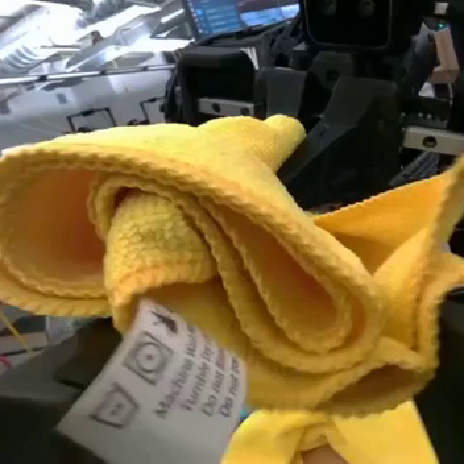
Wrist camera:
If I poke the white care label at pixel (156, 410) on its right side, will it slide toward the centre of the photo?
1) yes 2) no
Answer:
2
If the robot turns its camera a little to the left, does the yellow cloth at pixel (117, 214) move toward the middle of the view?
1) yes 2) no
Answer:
1
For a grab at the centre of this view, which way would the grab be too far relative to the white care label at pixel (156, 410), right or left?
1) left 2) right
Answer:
2
